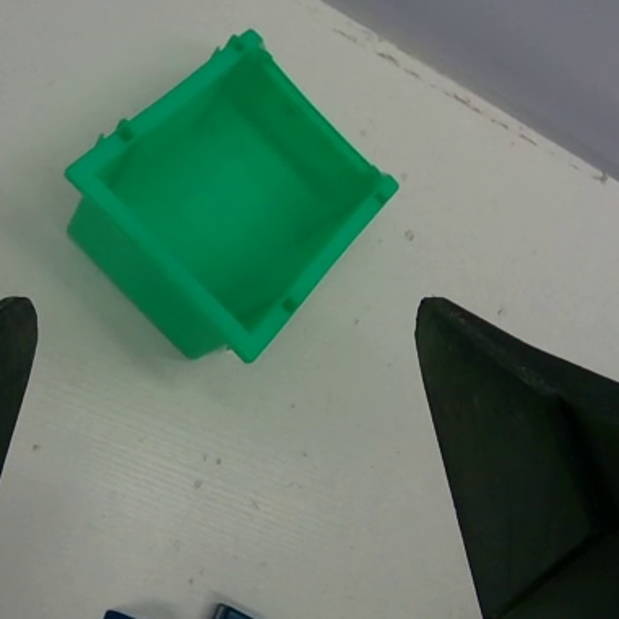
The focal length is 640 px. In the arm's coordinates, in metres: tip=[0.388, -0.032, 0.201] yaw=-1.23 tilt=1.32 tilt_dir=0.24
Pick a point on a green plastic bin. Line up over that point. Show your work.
Green plastic bin: pixel (223, 197)
Going straight down, the gripper lands at: (76, 454)
Offset right in the picture ≈ 0.071 m
Offset up in the picture ≈ 0.159 m
Picture right, in the arm's axes = (cos(yaw), sin(yaw)) = (cos(-1.23), sin(-1.23)) = (0.334, -0.942)
Picture up, in the arm's axes = (-sin(yaw), cos(yaw)) = (0.942, 0.334)
Move = offset right * picture right + offset up * picture up = 0.071 * (0.334, -0.942) + 0.159 * (0.942, 0.334) = (0.173, -0.014) m
New position = tip + move = (0.388, -0.032) + (0.173, -0.014) = (0.561, -0.046) m
Distance to move = sqrt(0.173^2 + (-0.014)^2) = 0.174 m
Already lined up (within 0.02 m)? 0.174 >= 0.02, so no
